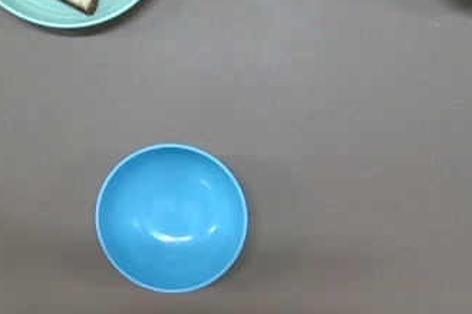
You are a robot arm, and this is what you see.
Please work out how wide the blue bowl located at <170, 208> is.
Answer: 137 millimeters.
